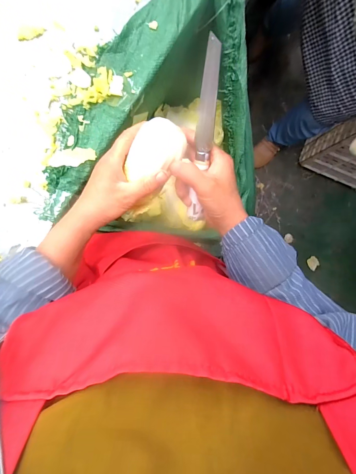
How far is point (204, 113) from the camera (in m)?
0.312
